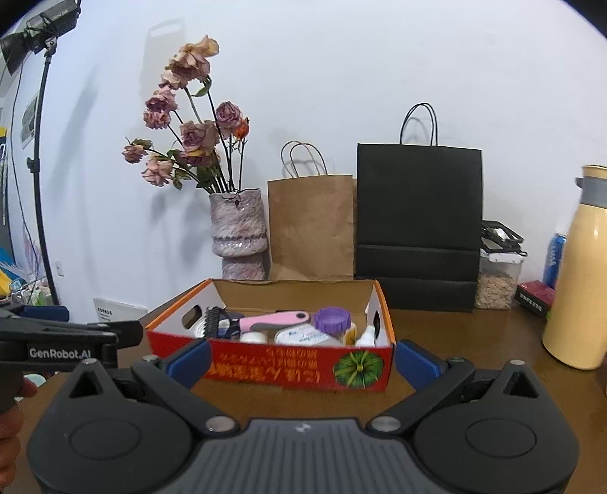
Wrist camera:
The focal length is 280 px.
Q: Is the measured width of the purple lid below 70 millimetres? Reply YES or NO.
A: YES
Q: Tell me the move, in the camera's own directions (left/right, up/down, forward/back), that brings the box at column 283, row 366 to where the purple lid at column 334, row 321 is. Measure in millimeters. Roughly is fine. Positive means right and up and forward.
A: [+66, +44, +63]
